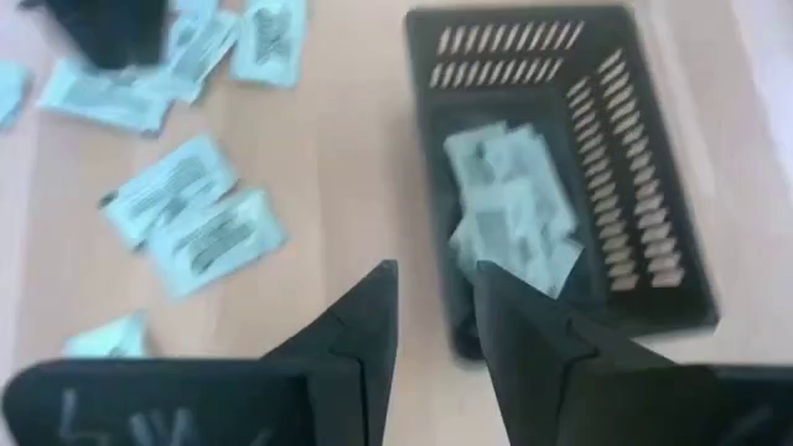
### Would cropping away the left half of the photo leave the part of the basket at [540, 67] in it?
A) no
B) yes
B

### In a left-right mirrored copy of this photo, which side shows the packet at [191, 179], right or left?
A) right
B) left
A

